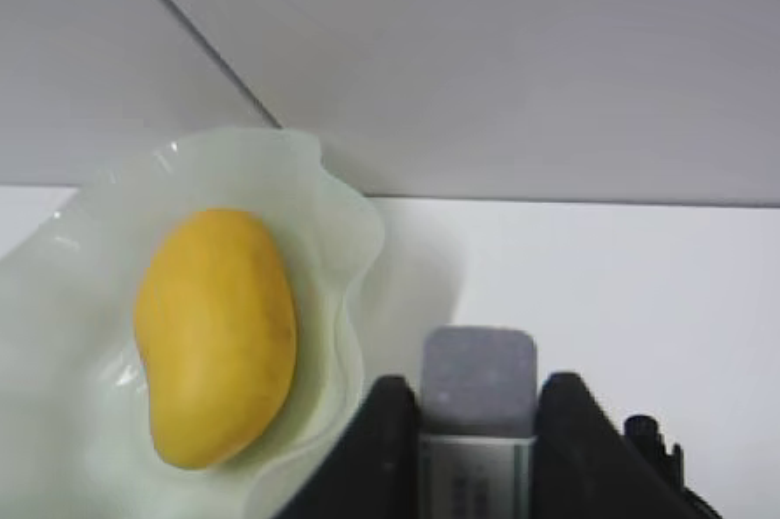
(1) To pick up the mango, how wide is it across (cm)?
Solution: About 6.5 cm.
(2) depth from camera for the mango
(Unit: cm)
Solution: About 34.6 cm.
